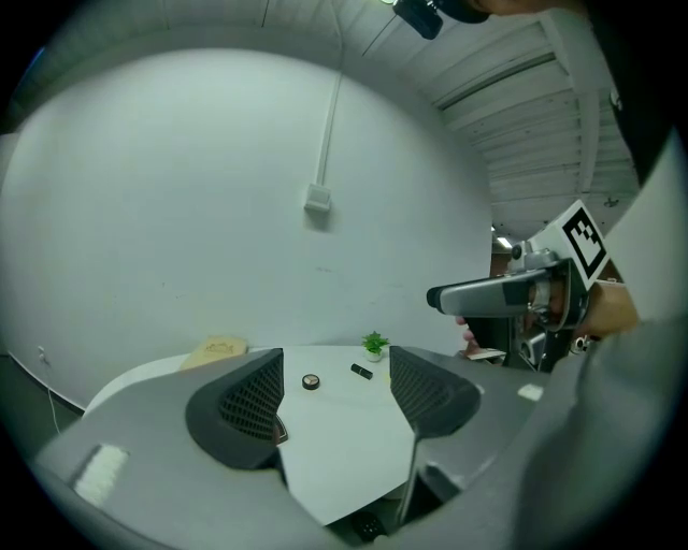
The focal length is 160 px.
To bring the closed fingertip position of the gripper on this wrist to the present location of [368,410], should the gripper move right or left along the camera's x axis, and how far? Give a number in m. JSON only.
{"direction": "right", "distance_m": 0.063}

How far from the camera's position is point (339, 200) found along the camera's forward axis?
631 millimetres

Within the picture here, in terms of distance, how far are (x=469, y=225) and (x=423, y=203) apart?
67.4cm

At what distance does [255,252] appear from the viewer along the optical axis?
20.64 inches

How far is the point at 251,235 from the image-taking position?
51.1 cm

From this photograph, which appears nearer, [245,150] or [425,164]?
[245,150]

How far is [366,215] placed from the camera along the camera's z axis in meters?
0.69

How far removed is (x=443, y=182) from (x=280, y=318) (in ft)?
4.30

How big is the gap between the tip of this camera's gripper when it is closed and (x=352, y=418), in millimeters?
351

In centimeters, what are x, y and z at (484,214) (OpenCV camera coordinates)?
(150.1, -61.1, 130.0)

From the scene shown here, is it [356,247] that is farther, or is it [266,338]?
[356,247]

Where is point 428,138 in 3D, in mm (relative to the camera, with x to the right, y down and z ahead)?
(625, -956, 862)

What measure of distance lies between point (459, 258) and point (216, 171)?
5.007 feet

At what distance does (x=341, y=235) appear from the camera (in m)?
0.65

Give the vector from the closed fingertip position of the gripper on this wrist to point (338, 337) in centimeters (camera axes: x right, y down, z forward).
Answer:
(-1.6, 23.7, 58.1)

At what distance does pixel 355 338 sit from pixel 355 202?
24.47 inches

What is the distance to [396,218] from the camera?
766 mm

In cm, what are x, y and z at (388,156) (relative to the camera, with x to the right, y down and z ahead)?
(25.3, -60.9, 71.8)

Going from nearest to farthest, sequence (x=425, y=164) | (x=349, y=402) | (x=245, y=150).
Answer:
(x=349, y=402), (x=245, y=150), (x=425, y=164)

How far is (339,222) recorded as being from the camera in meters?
0.64

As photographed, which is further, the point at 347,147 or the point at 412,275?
the point at 412,275

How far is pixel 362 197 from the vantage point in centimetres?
67.6

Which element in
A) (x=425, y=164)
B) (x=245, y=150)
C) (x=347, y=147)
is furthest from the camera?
(x=425, y=164)

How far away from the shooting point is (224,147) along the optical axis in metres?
0.42

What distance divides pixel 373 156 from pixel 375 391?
3.146ft

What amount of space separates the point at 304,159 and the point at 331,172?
0.12 metres

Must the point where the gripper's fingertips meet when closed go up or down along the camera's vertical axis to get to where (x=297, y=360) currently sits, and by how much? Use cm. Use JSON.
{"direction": "down", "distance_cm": 25.6}
